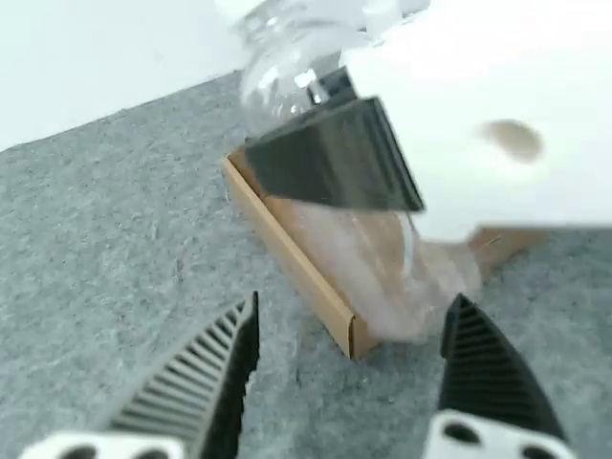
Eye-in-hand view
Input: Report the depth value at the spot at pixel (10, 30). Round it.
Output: 37 centimeters
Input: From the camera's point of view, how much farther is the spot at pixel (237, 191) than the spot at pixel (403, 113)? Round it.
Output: 22 centimeters
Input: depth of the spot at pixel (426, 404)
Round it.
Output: 23 centimeters
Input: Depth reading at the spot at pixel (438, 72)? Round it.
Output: 8 centimeters
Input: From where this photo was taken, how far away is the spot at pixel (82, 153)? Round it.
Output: 42 centimeters
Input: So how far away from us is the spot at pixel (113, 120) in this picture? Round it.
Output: 45 centimeters
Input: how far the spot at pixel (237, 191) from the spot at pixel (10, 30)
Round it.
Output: 27 centimeters
